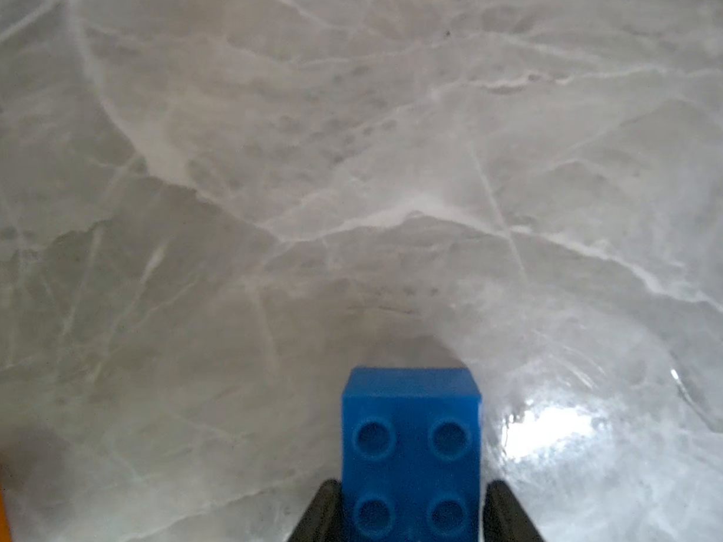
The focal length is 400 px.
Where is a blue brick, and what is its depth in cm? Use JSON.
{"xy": [412, 412], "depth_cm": 8.4}
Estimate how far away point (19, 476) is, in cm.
10.8
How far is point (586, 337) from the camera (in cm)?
10.7
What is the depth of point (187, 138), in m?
0.10
